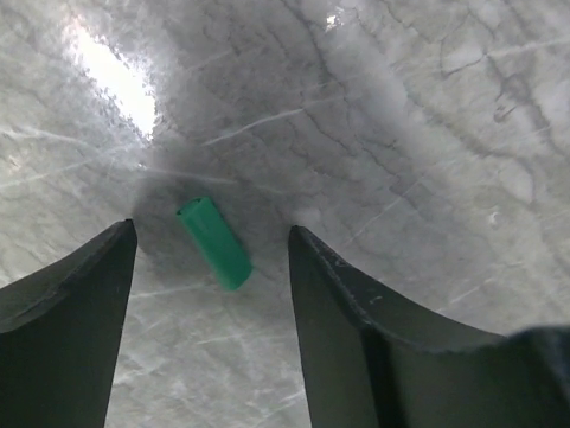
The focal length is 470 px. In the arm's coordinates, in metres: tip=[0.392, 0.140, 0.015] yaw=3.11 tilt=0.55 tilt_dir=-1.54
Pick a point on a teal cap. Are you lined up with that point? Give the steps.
Teal cap: pixel (221, 247)
Where the gripper would land: (212, 234)
Error right in the picture ~ 0.003 m
Error up in the picture ~ -0.004 m
Picture right, in the arm's axes = (cos(yaw), sin(yaw)) = (cos(3.11), sin(3.11)) = (-1.000, 0.032)
Picture up, in the arm's axes = (-sin(yaw), cos(yaw)) = (-0.032, -1.000)
Move = error right * picture right + error up * picture up = 0.003 * (-1.000, 0.032) + (-0.004) * (-0.032, -1.000) = (-0.003, 0.004) m
Target = tip + move = (0.392, 0.140) + (-0.003, 0.004) = (0.389, 0.144) m
Length of the move = sqrt((-0.003)**2 + 0.004**2) = 0.005 m
Lined up (within 0.02 m)? 0.005 < 0.02, so yes
